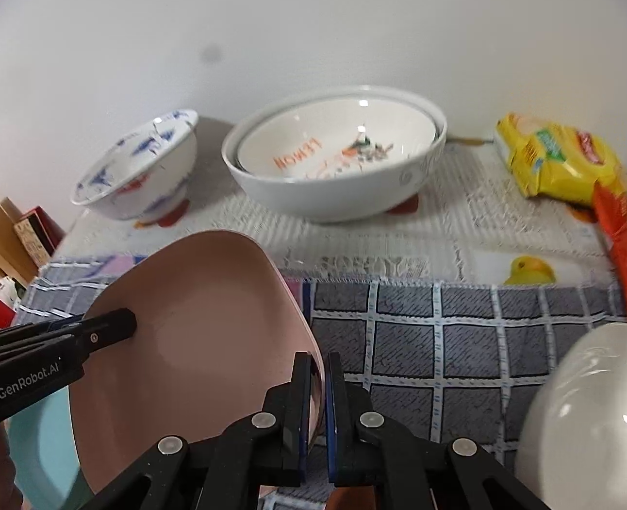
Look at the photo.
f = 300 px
- Let me know the depth of the spot at (265, 220). (in mm) Digits only.
= 272
- The spot at (291, 338) is how far from the camera (mm)? Digits only.
= 132
- The spot at (541, 232): less than 100 millimetres from camera? Return a boolean.
= False
- Let me know the depth of the spot at (385, 262). (in mm) Digits only.
= 204
- Where along the depth axis is the spot at (451, 294), counting from the camera (mm)? Digits only.
= 179
- closer to camera: the spot at (380, 235) or the spot at (478, 381)?
= spot at (478, 381)
